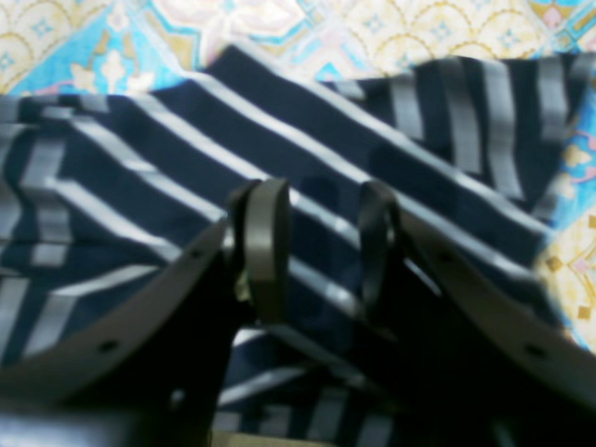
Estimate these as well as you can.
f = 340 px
distance from the T-shirt at 107,186 to the surface at 78,51 is roughly 0.084 metres
The distance from the camera to the T-shirt at 107,186 comes out to 0.174 metres.
The surface at 546,295 lies at a distance from the surface at 213,189 of about 0.193 metres.
A string stretched from the surface at 331,24 to the surface at 28,59 would measure 0.169 metres.
